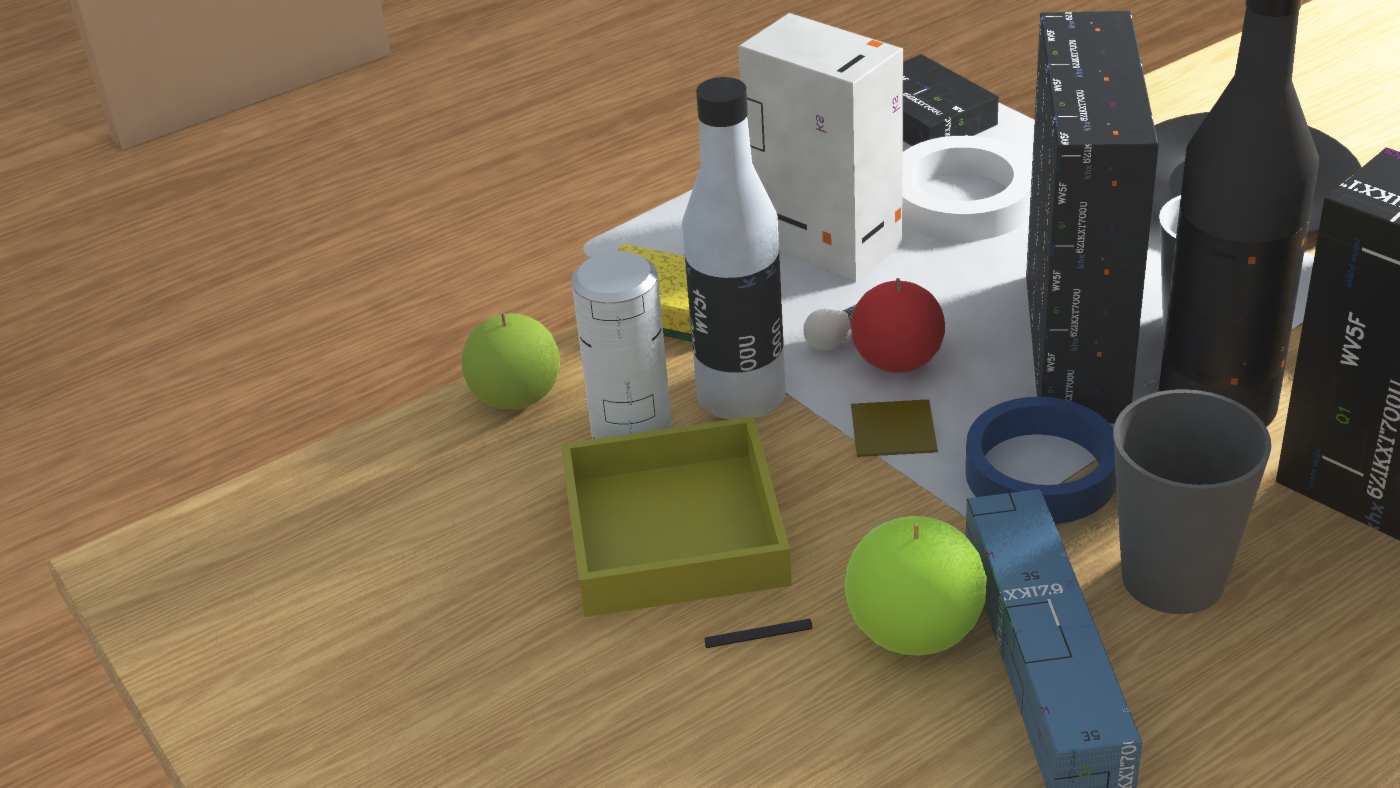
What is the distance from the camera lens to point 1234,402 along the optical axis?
1.042 meters

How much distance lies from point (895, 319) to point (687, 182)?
78.55 inches

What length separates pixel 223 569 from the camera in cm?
114.8

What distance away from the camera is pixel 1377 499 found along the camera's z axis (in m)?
1.096

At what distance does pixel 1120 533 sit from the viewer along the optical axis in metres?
1.063

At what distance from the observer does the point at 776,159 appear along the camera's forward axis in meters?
1.325

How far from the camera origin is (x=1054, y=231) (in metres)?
1.110

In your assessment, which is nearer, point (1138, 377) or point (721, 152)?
point (721, 152)

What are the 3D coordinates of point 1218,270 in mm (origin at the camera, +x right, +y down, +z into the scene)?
(309, -74, 1106)

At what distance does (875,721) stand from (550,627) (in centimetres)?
20.2

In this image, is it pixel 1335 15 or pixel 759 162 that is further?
pixel 1335 15

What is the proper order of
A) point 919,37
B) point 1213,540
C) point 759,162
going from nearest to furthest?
point 1213,540
point 759,162
point 919,37

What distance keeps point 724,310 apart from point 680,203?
0.284 metres

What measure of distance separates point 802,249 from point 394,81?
7.613 ft

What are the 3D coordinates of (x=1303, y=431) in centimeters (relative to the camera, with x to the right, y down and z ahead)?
(36.1, 2.2, 111.0)

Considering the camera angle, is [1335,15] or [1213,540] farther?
[1335,15]

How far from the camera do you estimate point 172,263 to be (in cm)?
308.8

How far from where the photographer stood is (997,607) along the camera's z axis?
104.2cm

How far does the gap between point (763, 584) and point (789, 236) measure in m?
0.346

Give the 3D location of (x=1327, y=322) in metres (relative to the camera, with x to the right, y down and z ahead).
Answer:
(0.358, -0.041, 1.058)

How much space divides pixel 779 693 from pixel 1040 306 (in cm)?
32.5

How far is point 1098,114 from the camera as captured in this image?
3.598 feet

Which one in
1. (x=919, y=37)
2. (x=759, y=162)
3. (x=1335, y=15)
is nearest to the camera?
(x=759, y=162)
